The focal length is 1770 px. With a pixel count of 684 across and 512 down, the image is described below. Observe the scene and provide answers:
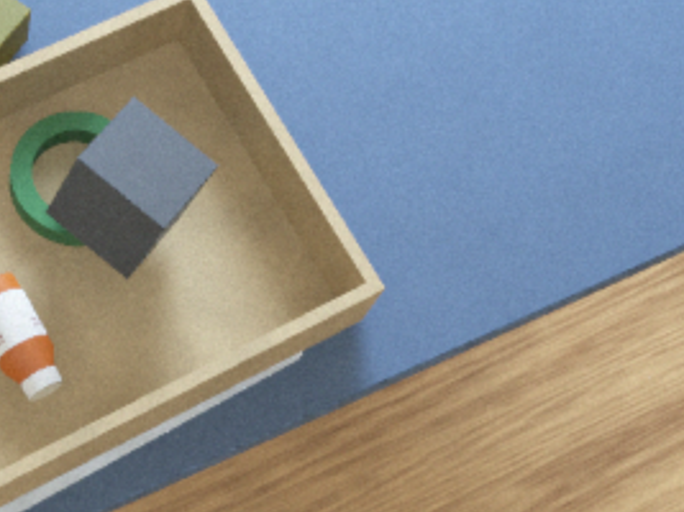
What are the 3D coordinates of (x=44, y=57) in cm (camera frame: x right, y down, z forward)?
(-23.6, -15.8, 139.9)

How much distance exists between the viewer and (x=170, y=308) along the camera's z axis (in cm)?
142.2

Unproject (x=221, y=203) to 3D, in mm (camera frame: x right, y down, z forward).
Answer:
(-100, -44, 1466)

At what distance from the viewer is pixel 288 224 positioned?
1.473m

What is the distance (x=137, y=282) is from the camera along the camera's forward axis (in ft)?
4.670

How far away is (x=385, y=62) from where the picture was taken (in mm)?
1554

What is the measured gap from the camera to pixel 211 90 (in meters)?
1.497

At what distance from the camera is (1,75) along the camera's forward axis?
1384 mm

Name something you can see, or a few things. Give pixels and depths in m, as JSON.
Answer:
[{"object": "box", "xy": [129, 188], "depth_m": 1.316}, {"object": "bottle", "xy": [14, 334], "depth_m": 1.338}]

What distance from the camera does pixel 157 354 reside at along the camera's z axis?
55.32 inches

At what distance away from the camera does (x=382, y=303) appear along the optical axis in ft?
4.822
